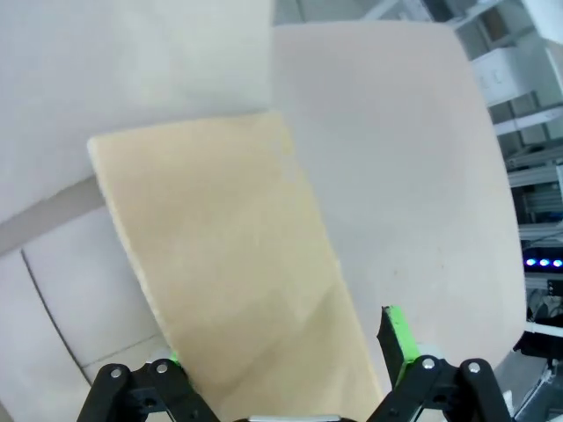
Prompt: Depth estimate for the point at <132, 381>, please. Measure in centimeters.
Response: 8.4

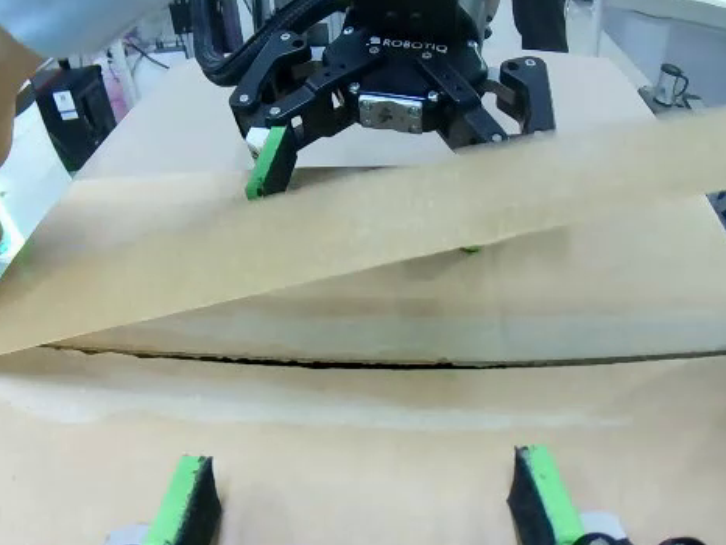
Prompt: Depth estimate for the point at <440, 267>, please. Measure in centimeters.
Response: 36.5

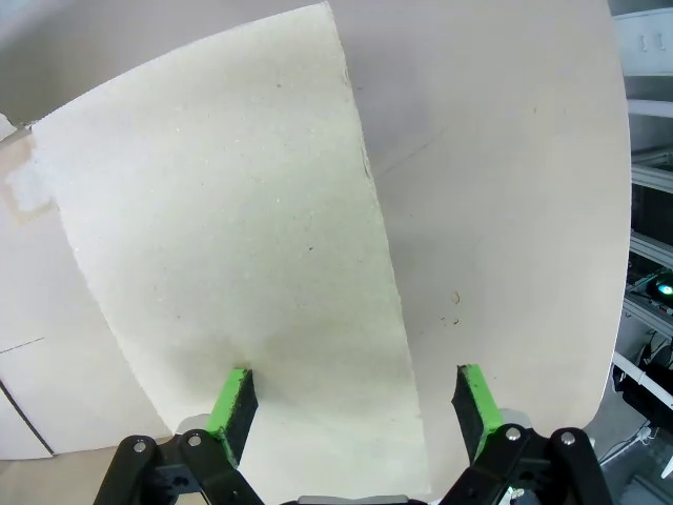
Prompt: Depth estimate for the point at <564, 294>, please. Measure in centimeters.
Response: 31.5

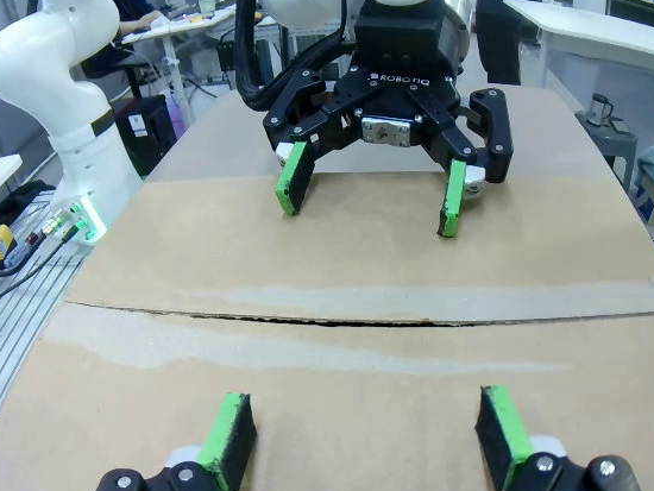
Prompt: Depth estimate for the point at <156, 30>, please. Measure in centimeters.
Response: 191.3

